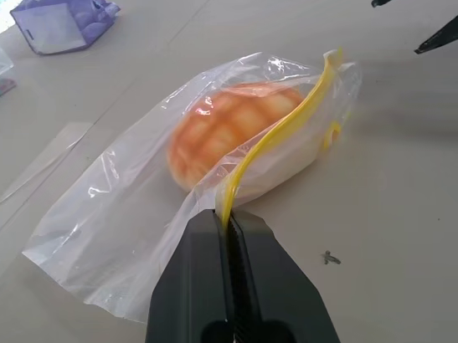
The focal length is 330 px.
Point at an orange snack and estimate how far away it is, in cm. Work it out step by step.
Pixel: (226, 118)
Edge pixels: (168, 165), (274, 83)
Span in the image = √((274 − 168)² + (165 − 83)²) = 134 px
True span ≈ 8.3 cm
Depth = focal length × true span / span in the image = 330 × 8.3 / 134 = 20.4 cm
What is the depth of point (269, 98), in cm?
19.0
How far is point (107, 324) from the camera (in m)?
0.156
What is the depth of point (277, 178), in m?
0.179
